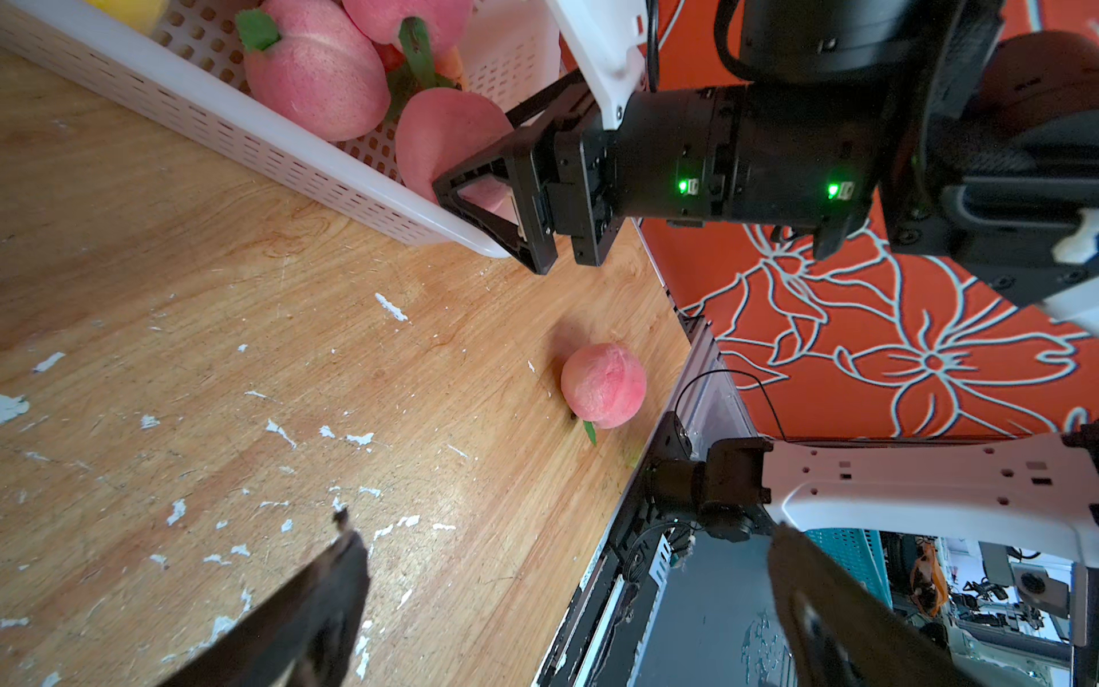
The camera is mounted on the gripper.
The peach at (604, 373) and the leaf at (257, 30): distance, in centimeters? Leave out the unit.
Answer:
31.0
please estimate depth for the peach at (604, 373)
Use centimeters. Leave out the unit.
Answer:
35.3
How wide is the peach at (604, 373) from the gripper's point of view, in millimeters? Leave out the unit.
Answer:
78
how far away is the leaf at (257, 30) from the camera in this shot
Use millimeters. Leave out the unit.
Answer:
198
